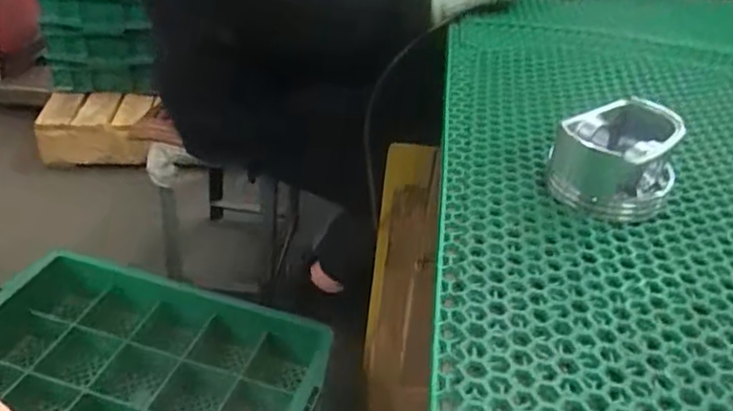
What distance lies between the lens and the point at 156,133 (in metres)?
0.967

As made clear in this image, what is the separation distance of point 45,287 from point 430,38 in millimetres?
725

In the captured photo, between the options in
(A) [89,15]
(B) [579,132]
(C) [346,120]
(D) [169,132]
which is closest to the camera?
(B) [579,132]

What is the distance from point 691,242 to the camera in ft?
1.167

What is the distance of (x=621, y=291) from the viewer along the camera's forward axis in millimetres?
319

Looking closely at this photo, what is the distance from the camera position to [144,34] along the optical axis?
1451mm

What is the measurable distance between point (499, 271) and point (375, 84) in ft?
1.614

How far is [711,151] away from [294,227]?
0.977 metres

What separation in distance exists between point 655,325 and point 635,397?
0.050m

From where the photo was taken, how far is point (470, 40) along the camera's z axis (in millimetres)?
582

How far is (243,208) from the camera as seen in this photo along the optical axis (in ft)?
4.593

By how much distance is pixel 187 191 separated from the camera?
4.553ft

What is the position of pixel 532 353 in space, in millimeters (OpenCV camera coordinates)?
(76, 68, 282)

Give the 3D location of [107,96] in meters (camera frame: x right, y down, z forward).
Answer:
(-0.644, -0.273, 1.521)

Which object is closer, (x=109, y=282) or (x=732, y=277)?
(x=732, y=277)

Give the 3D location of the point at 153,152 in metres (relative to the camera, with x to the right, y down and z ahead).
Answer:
(-0.343, -0.086, 0.985)

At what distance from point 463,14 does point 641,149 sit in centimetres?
34.2

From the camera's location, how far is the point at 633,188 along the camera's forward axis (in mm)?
358

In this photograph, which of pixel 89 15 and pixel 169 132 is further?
pixel 89 15

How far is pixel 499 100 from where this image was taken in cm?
49.2

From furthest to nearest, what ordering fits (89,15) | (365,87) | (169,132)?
1. (89,15)
2. (169,132)
3. (365,87)

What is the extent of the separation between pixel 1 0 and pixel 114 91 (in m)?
0.502

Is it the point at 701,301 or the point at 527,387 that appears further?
the point at 701,301
